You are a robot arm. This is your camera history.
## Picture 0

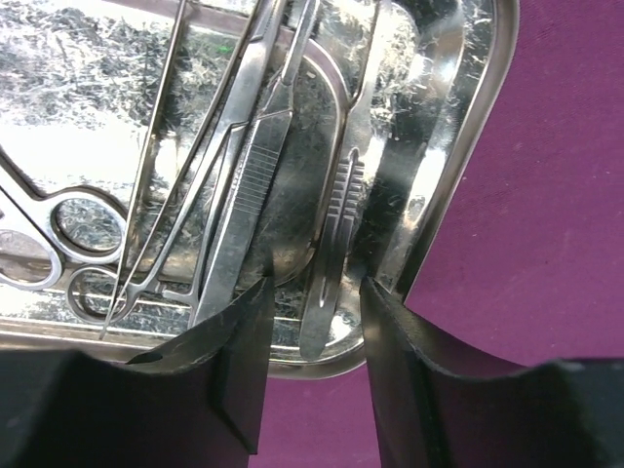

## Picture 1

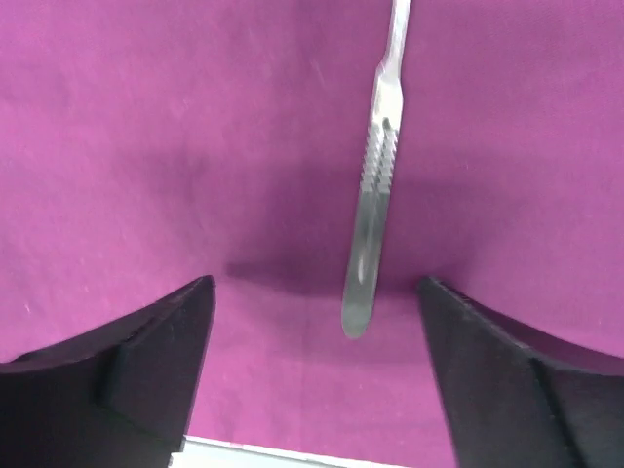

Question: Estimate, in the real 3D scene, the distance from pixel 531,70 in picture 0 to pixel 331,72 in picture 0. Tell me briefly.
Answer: ~6.2cm

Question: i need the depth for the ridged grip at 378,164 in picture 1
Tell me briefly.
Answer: Close to 12.6cm.

